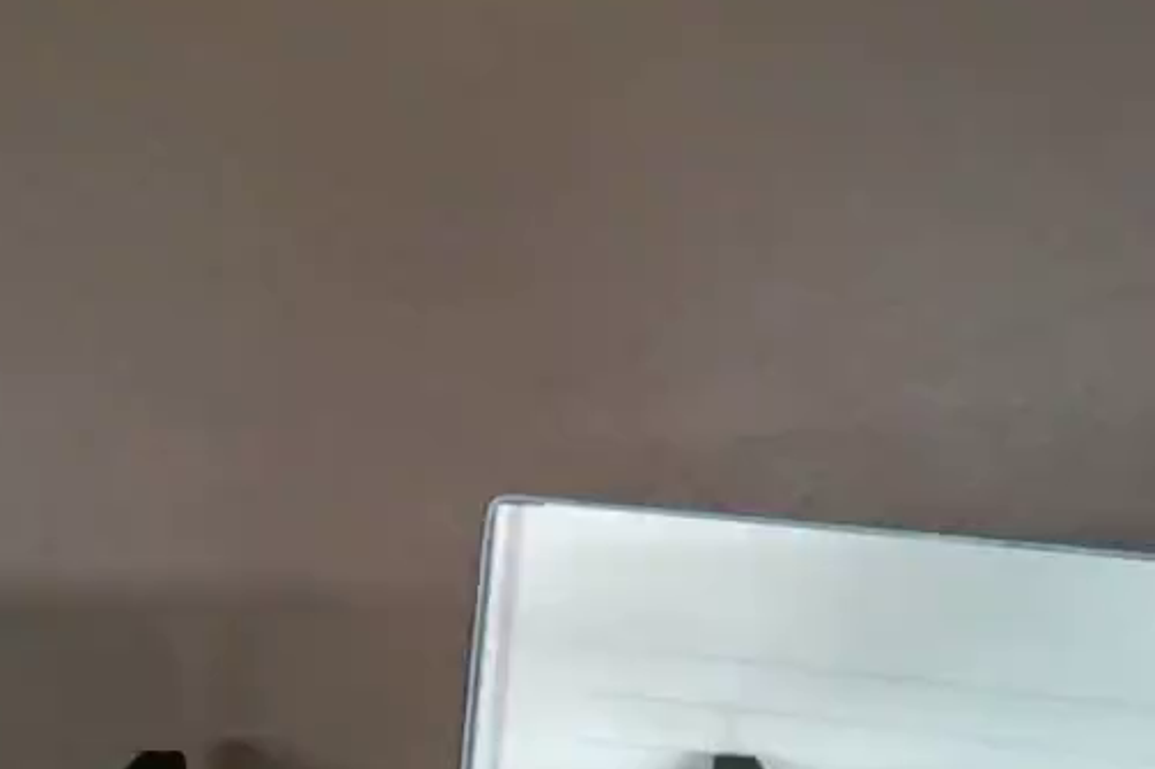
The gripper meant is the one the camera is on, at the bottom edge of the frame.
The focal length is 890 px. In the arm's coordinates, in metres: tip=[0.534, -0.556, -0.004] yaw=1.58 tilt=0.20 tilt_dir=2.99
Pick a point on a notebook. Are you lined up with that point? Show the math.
Notebook: pixel (986, 719)
Going straight down, the gripper lands at: (455, 767)
Offset right in the picture ≈ 0.088 m
Offset up in the picture ≈ 0.010 m
Picture right, in the arm's axes = (cos(yaw), sin(yaw)) = (cos(1.58), sin(1.58)) = (-0.009, 1.000)
Picture up, in the arm's axes = (-sin(yaw), cos(yaw)) = (-1.000, -0.009)
Move = offset right × picture right + offset up × picture up = 0.088 × (-0.009, 1.000) + 0.010 × (-1.000, -0.009) = (-0.011, 0.088) m
Goal = tip + move = (0.534, -0.556) + (-0.011, 0.088) = (0.523, -0.468) m
Distance to move = √((-0.011)² + 0.088²) = 0.089 m
Lined up (within 0.02 m)? 0.089 ≥ 0.02, so no
